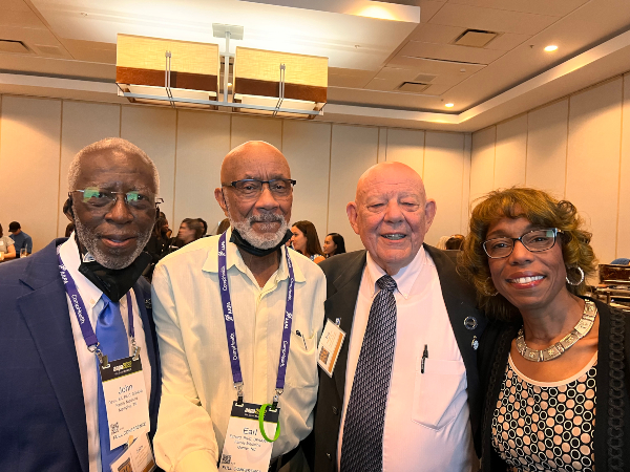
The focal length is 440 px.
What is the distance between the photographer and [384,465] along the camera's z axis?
1.73 meters

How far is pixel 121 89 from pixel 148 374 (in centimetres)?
440

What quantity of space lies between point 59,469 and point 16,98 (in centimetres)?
976

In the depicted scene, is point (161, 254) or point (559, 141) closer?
point (161, 254)

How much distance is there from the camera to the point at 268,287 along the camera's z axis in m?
1.83

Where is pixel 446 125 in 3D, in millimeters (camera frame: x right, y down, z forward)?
(2935, -2467, 9773)

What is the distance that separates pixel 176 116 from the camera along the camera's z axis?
9328 mm

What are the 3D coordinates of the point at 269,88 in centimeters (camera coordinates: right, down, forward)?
(-54, -173, 516)

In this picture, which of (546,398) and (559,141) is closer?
(546,398)

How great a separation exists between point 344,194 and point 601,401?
8.77m

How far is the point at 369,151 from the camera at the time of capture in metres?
10.2

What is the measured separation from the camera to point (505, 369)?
1.74 meters

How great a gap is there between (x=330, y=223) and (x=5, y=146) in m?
6.81

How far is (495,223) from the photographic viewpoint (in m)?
1.74

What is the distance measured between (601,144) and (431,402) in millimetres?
6698

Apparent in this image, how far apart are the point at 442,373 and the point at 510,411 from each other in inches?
10.9

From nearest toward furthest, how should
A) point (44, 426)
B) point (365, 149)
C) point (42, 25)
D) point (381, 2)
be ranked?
point (44, 426) → point (381, 2) → point (42, 25) → point (365, 149)

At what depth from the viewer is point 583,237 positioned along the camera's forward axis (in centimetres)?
167

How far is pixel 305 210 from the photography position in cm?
984

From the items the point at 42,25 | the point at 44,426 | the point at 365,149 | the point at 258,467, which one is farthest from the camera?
the point at 365,149

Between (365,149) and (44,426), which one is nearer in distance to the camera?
(44,426)

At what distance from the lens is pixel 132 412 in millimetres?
1521

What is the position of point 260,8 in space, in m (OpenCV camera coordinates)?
(-0.59, -2.46, 4.75)
